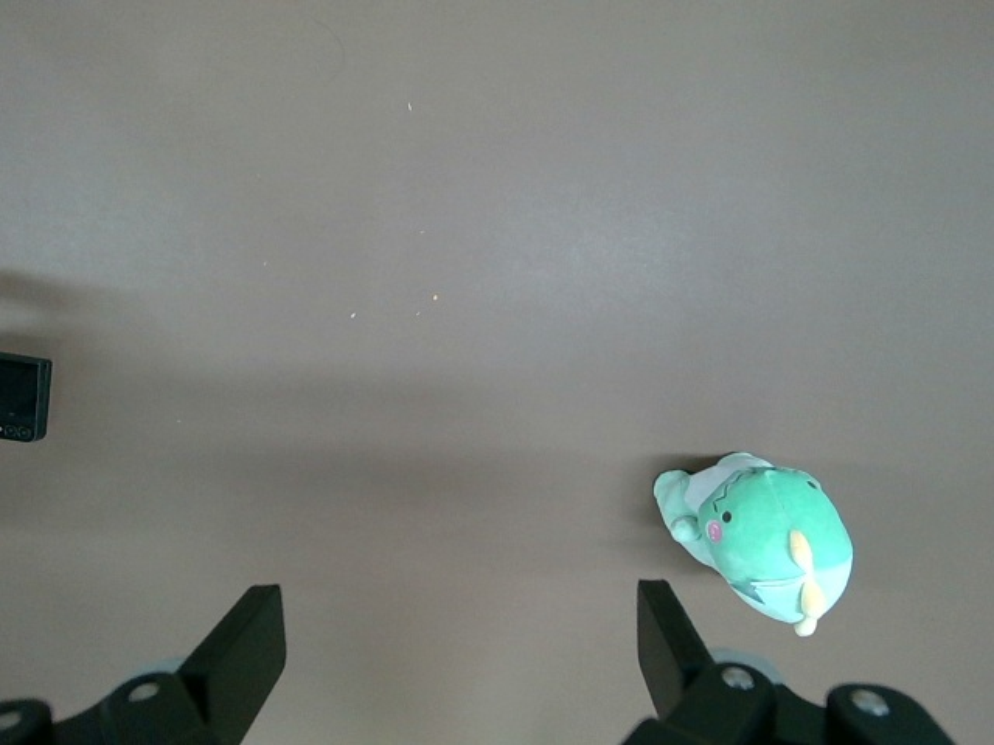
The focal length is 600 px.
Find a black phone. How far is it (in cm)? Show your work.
Position in the image: (25, 376)
Edges: (26, 356), (26, 441)
Size in the image = 441 - 356 = 85 px
Actual size ~ 8.6 cm
Distance from the camera = focal length * actual size / size in the image = 600 * 8.6 / 85 = 60.7 cm
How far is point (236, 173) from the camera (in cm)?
56.9
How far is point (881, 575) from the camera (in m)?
0.603
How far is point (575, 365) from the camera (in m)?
0.584
